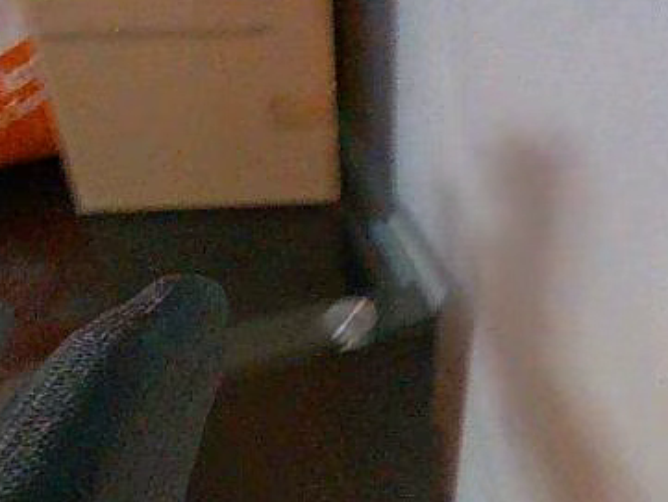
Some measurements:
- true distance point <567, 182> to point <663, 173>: 6.8 centimeters
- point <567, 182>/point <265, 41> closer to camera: Point <567, 182>
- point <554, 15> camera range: 28.3 centimeters
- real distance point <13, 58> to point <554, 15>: 36.3 centimeters
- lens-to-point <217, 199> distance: 51.8 centimeters
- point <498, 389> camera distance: 43.3 centimeters
